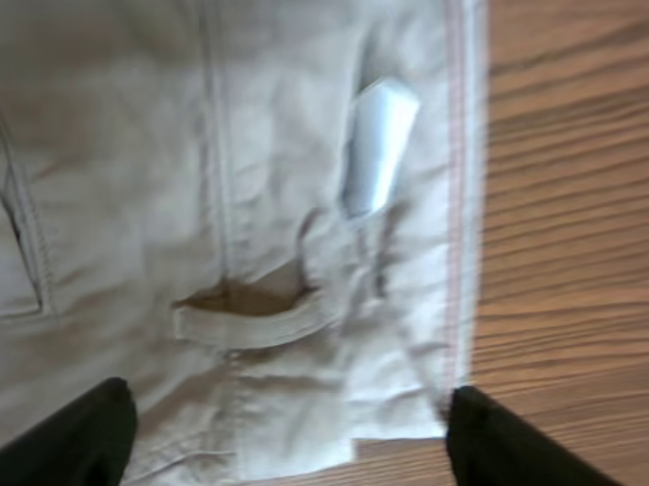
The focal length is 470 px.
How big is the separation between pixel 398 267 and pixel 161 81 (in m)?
0.12

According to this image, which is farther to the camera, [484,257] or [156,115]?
[484,257]

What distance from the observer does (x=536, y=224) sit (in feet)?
0.70

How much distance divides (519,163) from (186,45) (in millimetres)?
138

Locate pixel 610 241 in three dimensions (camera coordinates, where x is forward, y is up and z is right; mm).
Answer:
(227, 1, 133)

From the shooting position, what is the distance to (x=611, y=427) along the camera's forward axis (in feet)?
0.92

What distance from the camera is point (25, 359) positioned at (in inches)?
7.17

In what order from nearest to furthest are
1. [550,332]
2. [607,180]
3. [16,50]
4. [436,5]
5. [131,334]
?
1. [16,50]
2. [436,5]
3. [131,334]
4. [607,180]
5. [550,332]

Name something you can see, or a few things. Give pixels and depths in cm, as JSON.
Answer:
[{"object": "small white label", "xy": [379, 141], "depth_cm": 18.2}, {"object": "shorts", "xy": [118, 193], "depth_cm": 16.8}]

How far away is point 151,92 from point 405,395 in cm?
17.8

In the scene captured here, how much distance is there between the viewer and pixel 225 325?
194mm

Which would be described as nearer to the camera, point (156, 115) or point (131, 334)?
point (156, 115)

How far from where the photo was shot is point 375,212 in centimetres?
19.4

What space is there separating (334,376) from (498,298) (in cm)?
8.5

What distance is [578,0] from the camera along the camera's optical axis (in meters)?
0.18

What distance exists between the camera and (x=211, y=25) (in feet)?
0.51

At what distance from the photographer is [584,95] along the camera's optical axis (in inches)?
7.63

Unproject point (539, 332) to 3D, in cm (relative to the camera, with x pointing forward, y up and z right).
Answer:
(24.0, -4.4, 10.6)
